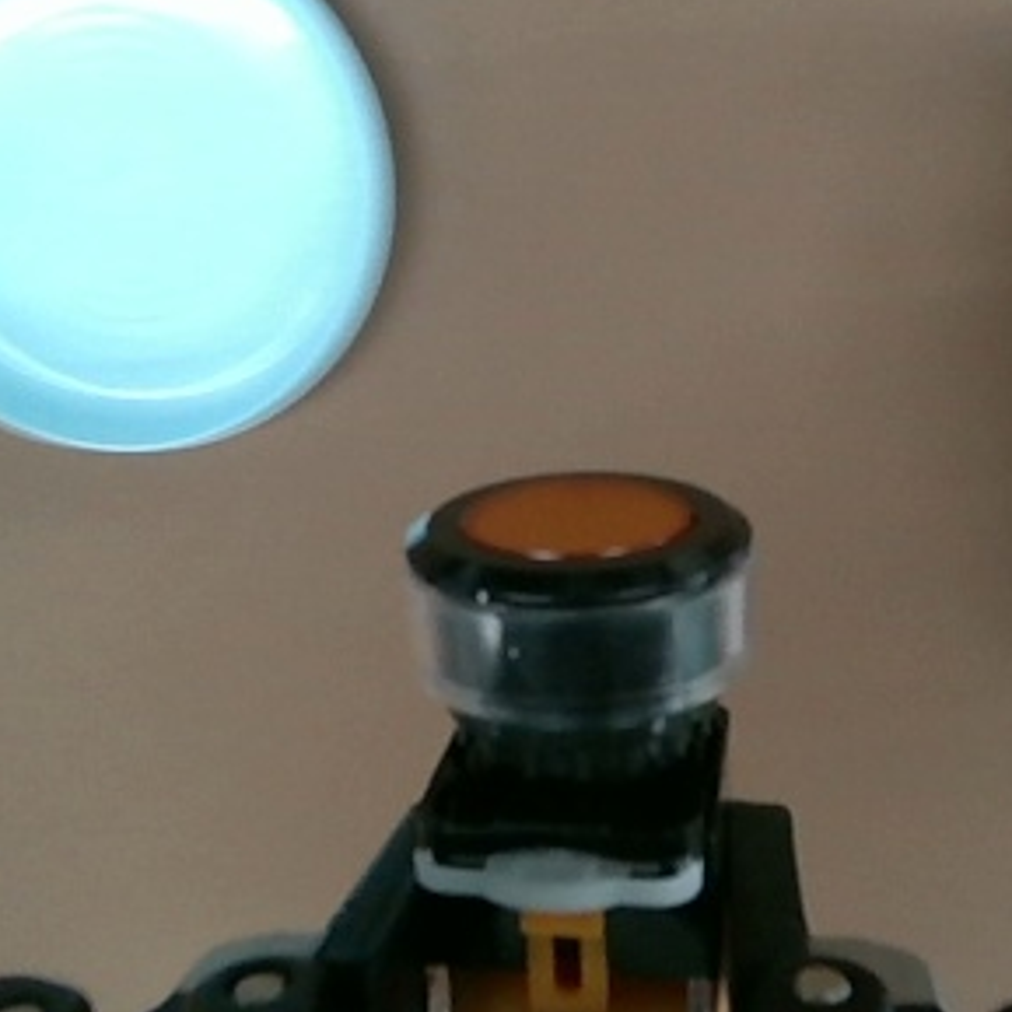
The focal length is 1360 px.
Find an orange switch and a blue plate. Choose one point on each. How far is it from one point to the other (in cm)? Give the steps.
Orange switch: at (576, 611), depth ≈ 12.3 cm
Blue plate: at (99, 159), depth ≈ 44.9 cm
Offset in the image plane ≈ 20.8 cm
Depth offset = 44.9 - 12.3 = 32.6 cm
Straight-line distance = √(offset in the image plane² + depth offset²) = √(20.8² + 32.6²) = 38.7 cm
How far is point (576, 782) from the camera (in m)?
0.13
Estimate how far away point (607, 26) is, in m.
0.45
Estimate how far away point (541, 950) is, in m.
0.13
